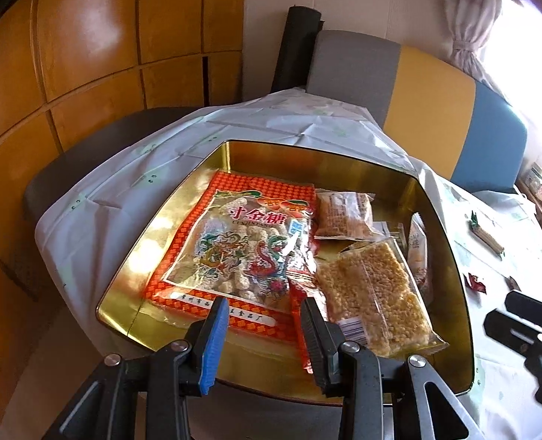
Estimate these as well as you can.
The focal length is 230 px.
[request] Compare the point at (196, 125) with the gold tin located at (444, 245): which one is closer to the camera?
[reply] The gold tin located at (444, 245)
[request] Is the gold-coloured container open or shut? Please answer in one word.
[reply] Open
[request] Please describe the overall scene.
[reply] A shiny gold-coloured container holding several packaged items stands on a covered table. Dark gripper parts, some with blue, reach in from the lower edge and the right side. Behind the table are brown panelling, a backrest with grey, yellow and blue sections, and a pale curtain gathered by a window.
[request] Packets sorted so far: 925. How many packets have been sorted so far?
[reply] So far, 925 packets have been sorted.
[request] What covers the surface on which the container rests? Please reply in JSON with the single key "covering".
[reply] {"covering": "pale plastic sheet"}
